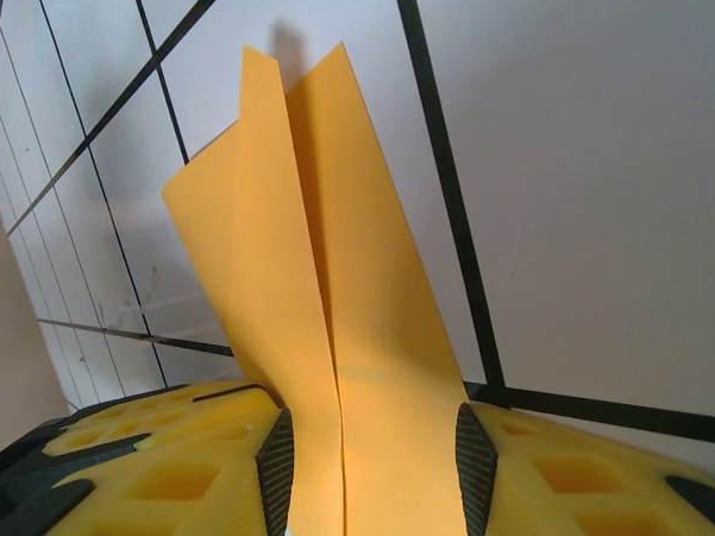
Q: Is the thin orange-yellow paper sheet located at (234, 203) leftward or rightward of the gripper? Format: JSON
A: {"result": "left"}
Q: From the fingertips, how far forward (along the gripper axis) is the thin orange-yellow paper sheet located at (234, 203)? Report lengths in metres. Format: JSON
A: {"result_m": 0.058}
